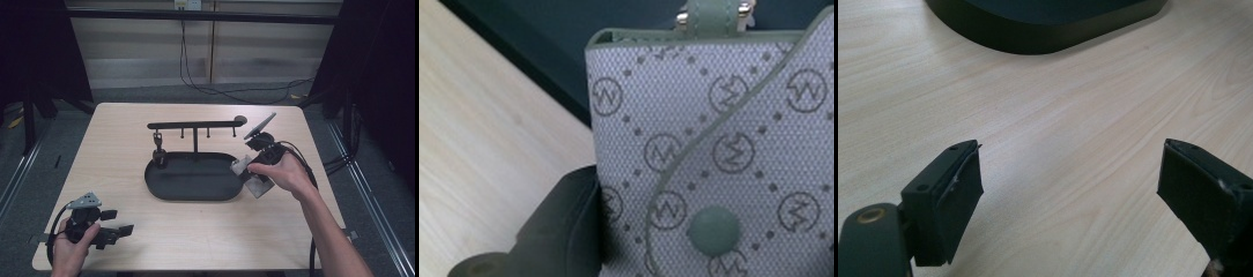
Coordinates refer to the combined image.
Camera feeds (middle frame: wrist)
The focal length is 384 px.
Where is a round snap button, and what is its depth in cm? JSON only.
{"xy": [711, 230], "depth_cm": 7.8}
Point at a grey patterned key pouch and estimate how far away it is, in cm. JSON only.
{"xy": [729, 134], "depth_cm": 7.5}
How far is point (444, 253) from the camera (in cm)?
24.3
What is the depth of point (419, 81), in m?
0.24
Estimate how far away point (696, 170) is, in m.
0.08
